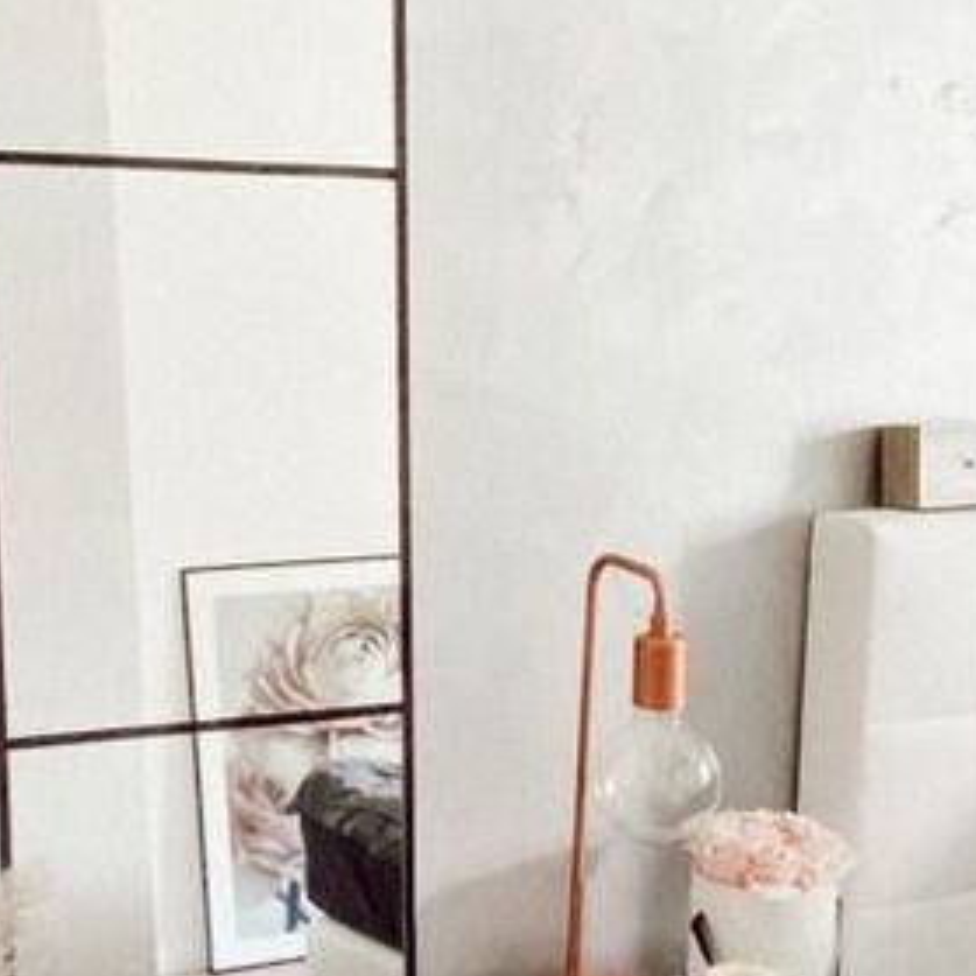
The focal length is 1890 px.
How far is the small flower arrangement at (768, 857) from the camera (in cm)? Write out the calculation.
Endpoints: (686, 847), (851, 857)
True span ≈ 16.1 cm
Span in pixels = √((851 − 686)² + (857 − 847)²) = 165 px
Distance from the camera = focal length × true span / span in pixels = 1890 × 16.1 / 165 = 184.4 cm
